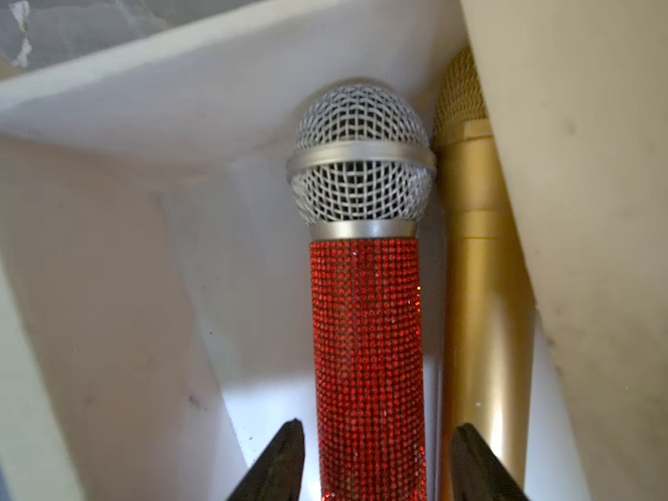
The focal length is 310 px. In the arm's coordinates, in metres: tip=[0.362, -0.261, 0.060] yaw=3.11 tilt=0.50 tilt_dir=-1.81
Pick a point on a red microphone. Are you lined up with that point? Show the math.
Red microphone: at (368, 357)
Spot straight below the gripper: (372, 440)
Gap right in the image: about -0.002 m
Gap up in the image: about 0.025 m
Image right, in the arm's axes = (cos(yaw), sin(yaw)) = (cos(3.11), sin(3.11)) = (-1.000, 0.032)
Image up, in the arm's axes = (-sin(yaw), cos(yaw)) = (-0.032, -1.000)
Move = gap right * image right + gap up * image up = -0.002 * (-1.000, 0.032) + 0.025 * (-0.032, -1.000) = (0.001, -0.025) m
Target = tip + move = (0.362, -0.261) + (0.001, -0.025) = (0.363, -0.286) m
Length of the move = sqrt(0.001^2 + (-0.025)^2) = 0.025 m
Lined up (within 0.02 m)? 0.025 >= 0.02, so no
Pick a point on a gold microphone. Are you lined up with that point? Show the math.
Gold microphone: at (479, 283)
Spot straight below the gripper: (372, 440)
Gap right in the image: about 0.038 m
Gap up in the image: about 0.044 m
Image right, in the arm's axes = (cos(yaw), sin(yaw)) = (cos(3.11), sin(3.11)) = (-1.000, 0.032)
Image up, in the arm's axes = (-sin(yaw), cos(yaw)) = (-0.032, -1.000)
Move = gap right * image right + gap up * image up = 0.038 * (-1.000, 0.032) + 0.044 * (-0.032, -1.000) = (-0.039, -0.043) m
Target = tip + move = (0.362, -0.261) + (-0.039, -0.043) = (0.323, -0.304) m
Length of the move = sqrt((-0.039)^2 + (-0.043)^2) = 0.058 m
Lined up (within 0.02 m)? 0.058 >= 0.02, so no
